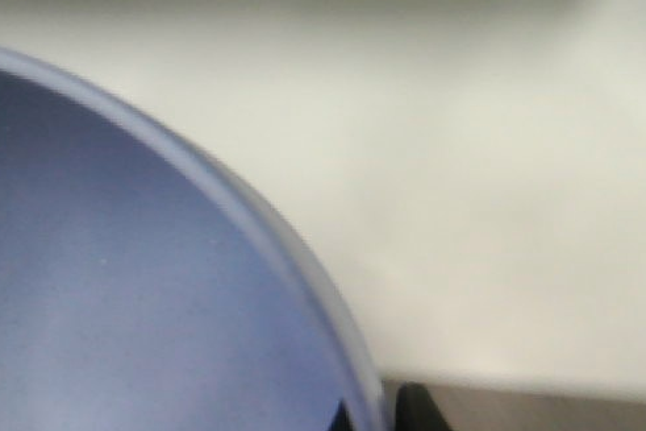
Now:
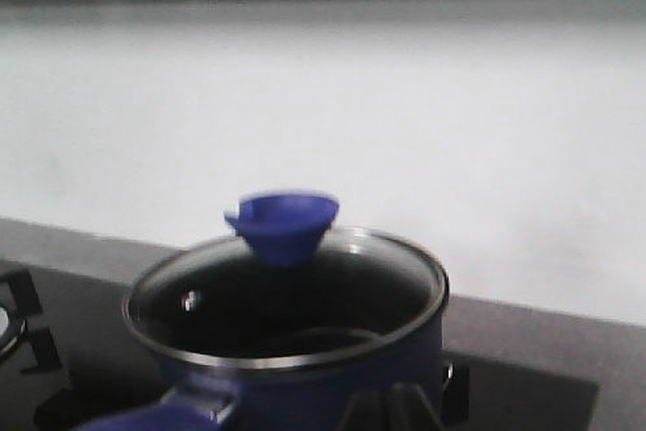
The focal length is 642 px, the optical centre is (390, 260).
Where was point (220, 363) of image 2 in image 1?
out of view
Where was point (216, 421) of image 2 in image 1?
out of view
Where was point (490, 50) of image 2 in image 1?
[168, 48]
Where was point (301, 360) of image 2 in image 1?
out of view
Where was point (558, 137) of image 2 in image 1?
[303, 169]
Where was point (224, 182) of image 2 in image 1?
out of view
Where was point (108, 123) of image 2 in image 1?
out of view
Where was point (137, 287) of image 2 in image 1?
out of view
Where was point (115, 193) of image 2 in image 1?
out of view
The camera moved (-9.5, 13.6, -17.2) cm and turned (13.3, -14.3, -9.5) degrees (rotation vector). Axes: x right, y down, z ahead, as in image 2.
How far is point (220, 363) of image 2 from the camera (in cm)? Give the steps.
Same point in image 1: out of view, so can't triangulate
Depth by eye ≈ 28.5 cm
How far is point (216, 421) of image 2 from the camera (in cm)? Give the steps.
Same point in image 1: out of view, so can't triangulate
Depth by eye ≈ 28.8 cm
